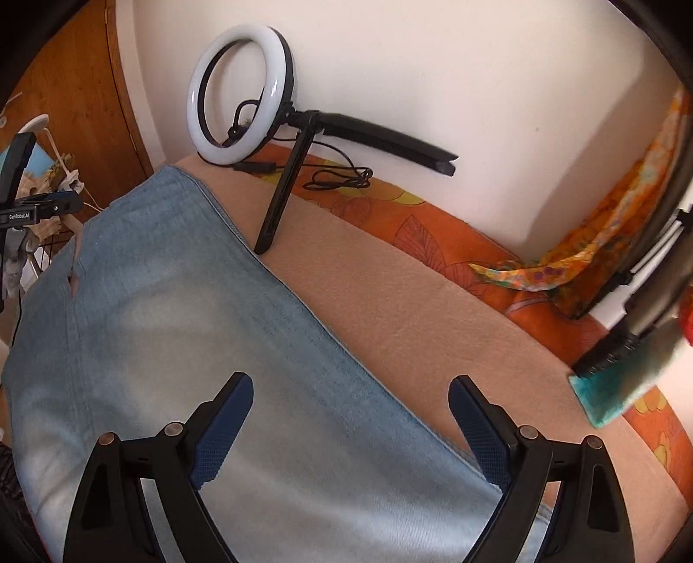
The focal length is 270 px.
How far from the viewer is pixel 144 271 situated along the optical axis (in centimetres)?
22.1

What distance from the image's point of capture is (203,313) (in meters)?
0.20

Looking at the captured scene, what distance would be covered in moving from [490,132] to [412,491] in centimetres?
28.4

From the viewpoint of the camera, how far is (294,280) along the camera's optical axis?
8.27 inches

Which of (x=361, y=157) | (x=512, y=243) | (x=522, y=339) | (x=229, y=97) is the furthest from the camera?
(x=229, y=97)

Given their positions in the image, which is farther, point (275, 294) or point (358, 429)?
point (275, 294)

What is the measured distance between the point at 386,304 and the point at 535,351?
0.12m

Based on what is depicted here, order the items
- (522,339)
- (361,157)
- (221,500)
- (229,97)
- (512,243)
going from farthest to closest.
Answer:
(229,97), (361,157), (512,243), (522,339), (221,500)

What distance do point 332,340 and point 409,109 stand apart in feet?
0.77

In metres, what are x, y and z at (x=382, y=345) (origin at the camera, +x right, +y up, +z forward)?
(0.023, -0.031, 0.176)

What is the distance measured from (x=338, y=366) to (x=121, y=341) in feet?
0.68

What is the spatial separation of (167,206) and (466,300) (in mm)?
368

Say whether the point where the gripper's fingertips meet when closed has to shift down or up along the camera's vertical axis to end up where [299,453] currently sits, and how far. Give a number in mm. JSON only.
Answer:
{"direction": "down", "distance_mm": 56}

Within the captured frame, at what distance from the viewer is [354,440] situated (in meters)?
0.14

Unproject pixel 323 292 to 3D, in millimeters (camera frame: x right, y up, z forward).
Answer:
(-19, 4, 202)

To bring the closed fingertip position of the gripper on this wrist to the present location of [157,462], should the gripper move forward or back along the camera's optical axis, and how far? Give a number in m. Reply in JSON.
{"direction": "back", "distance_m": 0.080}

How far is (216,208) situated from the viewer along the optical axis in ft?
0.91

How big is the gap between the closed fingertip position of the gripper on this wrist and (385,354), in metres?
0.05

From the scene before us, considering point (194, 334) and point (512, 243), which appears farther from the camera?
point (512, 243)

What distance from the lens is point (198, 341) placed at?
0.18 metres

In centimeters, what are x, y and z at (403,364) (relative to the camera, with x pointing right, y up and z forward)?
(3.6, -4.3, 16.8)

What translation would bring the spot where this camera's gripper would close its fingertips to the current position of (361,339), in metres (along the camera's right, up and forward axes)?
(0.008, 0.009, 0.049)

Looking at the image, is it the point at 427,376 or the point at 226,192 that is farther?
the point at 226,192

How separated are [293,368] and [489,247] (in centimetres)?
21.0

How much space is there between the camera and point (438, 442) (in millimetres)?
136

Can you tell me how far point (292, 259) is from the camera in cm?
22.3

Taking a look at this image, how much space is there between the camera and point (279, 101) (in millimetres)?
266
